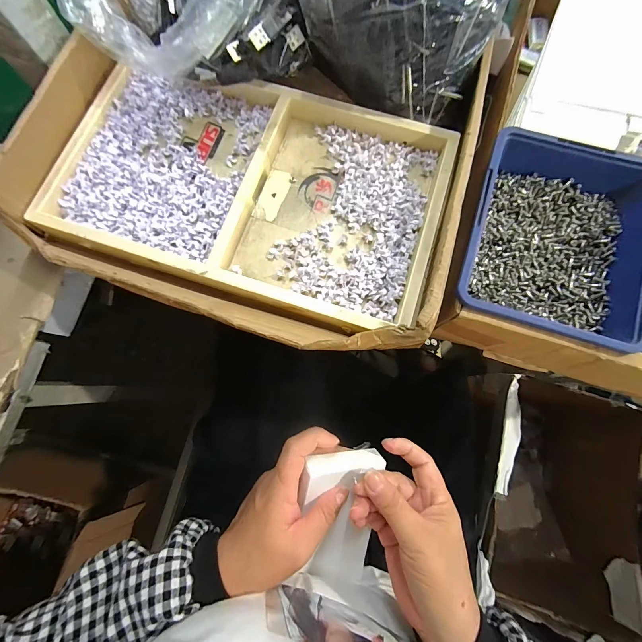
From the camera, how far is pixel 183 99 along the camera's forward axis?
285mm

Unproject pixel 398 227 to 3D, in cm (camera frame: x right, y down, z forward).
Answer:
(6.7, -8.1, 25.6)

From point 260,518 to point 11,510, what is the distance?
106.0cm

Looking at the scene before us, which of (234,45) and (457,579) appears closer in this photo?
(457,579)

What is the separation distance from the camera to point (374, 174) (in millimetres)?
269

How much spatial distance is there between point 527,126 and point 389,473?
0.983 feet

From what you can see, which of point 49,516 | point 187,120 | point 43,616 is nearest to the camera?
point 43,616

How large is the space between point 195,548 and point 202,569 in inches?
0.66

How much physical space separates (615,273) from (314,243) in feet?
0.738

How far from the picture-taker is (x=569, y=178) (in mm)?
228

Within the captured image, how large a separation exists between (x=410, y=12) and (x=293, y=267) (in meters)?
0.200

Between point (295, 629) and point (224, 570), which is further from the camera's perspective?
point (224, 570)

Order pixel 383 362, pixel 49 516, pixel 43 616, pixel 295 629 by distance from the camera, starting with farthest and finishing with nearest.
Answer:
1. pixel 49 516
2. pixel 383 362
3. pixel 43 616
4. pixel 295 629

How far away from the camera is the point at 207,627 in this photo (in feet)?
0.589

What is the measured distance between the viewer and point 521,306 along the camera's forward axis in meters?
0.219

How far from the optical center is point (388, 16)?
217mm

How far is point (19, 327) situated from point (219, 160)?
0.229 metres

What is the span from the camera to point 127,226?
0.816ft

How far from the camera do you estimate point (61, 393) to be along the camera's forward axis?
1.252ft

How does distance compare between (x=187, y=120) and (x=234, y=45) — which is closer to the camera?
(x=234, y=45)

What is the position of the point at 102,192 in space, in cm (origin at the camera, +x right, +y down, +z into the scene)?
(-18.8, -11.1, 25.5)

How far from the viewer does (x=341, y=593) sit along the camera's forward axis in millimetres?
257

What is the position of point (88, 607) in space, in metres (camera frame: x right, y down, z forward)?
(-0.169, 0.208, 0.215)
